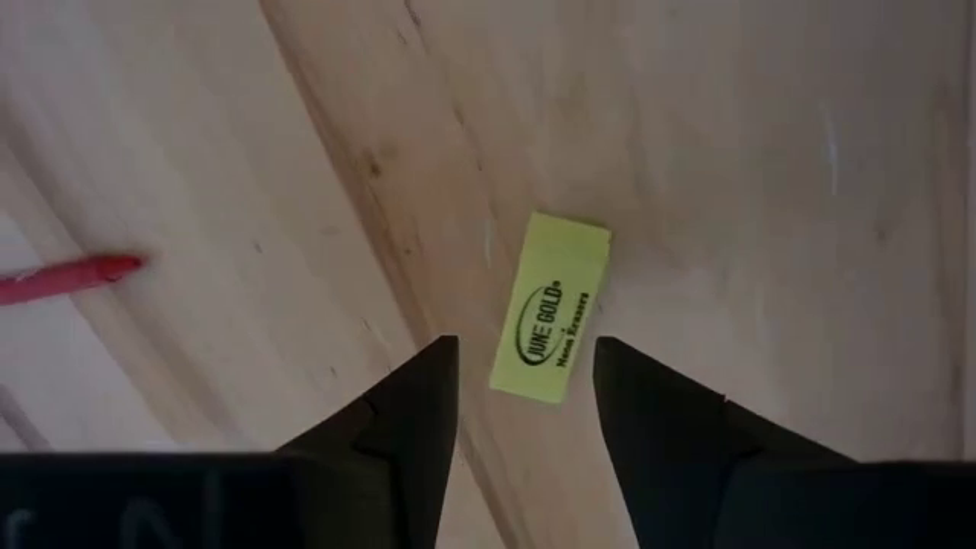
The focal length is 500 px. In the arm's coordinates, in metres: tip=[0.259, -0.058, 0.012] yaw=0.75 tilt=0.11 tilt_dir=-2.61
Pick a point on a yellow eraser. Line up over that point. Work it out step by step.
Yellow eraser: at (551, 310)
Spot straight below the gripper: (539, 325)
Error right in the image: about 0.003 m
Error up in the image: about 0.005 m
Image right, in the arm's axes = (cos(yaw), sin(yaw)) = (cos(0.75), sin(0.75)) = (0.732, 0.682)
Image up, in the arm's axes = (-sin(yaw), cos(yaw)) = (-0.682, 0.732)
Move = error right * image right + error up * image up = 0.003 * (0.732, 0.682) + 0.005 * (-0.682, 0.732) = (-0.001, 0.006) m
Target = tip + move = (0.259, -0.058) + (-0.001, 0.006) = (0.258, -0.052) m
Length of the move = sqrt((-0.001)^2 + 0.006^2) = 0.006 m
Lined up to begin with (within 0.02 m)? 0.006 < 0.02, so yes
